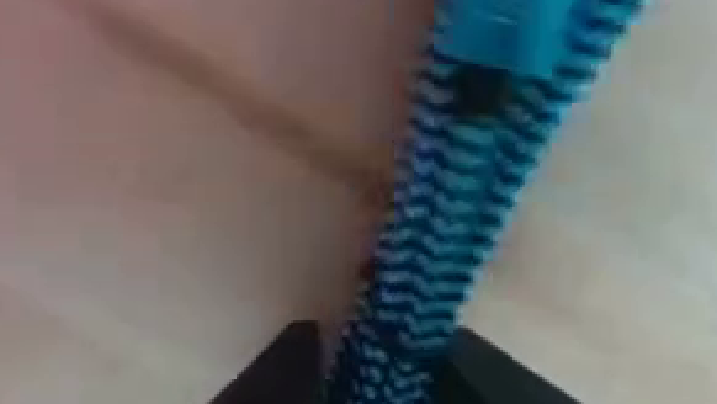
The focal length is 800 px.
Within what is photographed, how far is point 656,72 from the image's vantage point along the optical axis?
96 mm

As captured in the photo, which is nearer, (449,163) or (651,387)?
(449,163)

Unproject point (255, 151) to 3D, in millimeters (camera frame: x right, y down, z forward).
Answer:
(-13, -6, 96)

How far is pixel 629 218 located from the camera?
10.4 cm

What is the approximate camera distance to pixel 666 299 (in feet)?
0.359

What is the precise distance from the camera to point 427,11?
0.090m

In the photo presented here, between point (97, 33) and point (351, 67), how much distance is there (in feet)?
0.095

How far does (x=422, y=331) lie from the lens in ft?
0.317

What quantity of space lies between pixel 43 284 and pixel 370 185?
4.5cm

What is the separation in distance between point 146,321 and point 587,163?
0.060 metres

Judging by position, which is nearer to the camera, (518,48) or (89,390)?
(518,48)

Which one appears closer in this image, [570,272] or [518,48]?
[518,48]

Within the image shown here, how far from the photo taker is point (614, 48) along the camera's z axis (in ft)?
0.307

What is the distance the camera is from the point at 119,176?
97mm

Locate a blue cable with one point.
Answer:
(476, 109)

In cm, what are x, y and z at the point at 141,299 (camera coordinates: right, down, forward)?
(-2.9, 1.3, 10.4)

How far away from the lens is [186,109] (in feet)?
0.307

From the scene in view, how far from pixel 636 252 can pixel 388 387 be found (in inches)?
1.45
